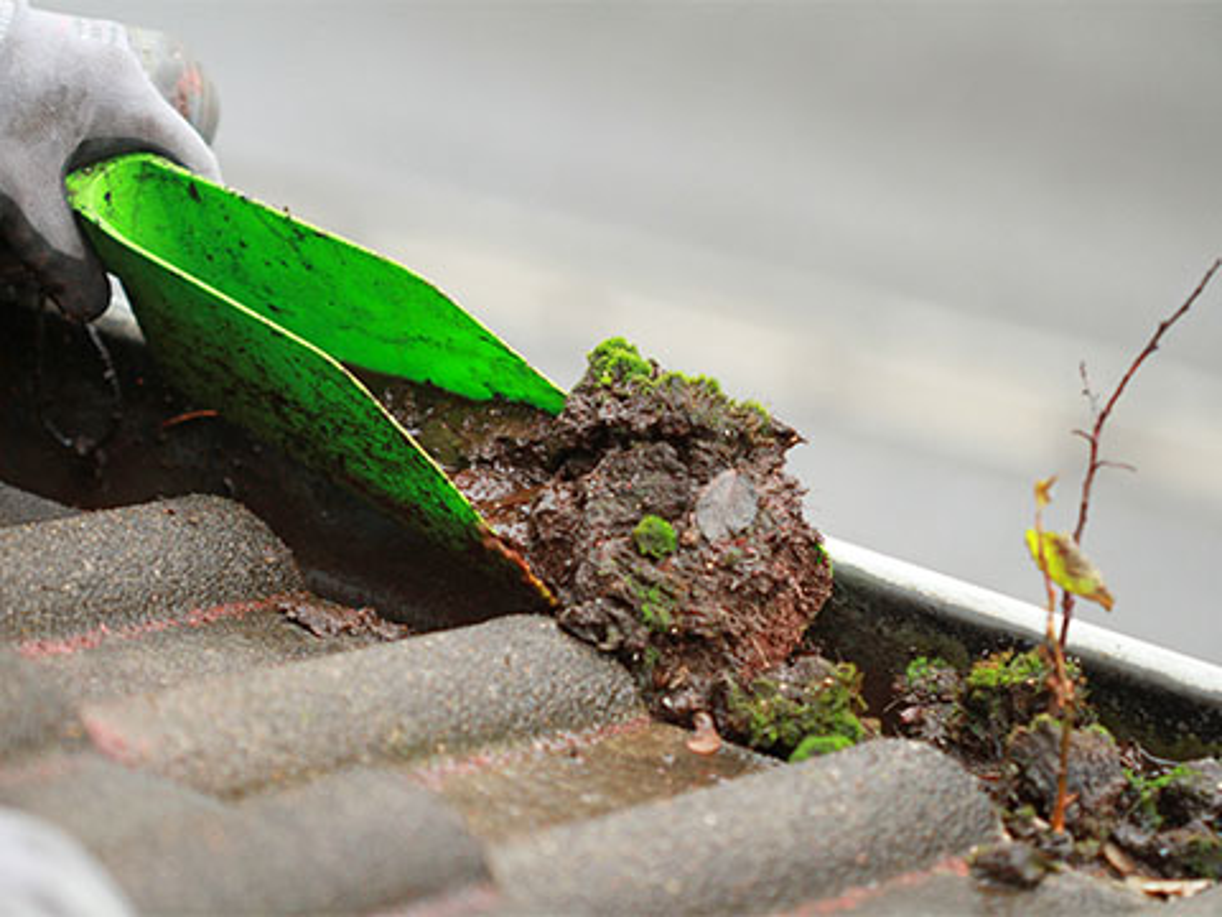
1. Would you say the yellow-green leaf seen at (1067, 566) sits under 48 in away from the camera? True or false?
true
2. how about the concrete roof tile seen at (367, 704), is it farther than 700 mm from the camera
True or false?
false
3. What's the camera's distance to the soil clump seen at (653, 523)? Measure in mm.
It's about 667 mm away.
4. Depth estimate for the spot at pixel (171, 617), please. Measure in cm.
I'd estimate 68.2 cm.
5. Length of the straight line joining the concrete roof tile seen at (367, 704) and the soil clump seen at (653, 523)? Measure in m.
0.140 m or so.
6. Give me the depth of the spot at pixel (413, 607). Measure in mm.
It's roughly 750 mm from the lens.
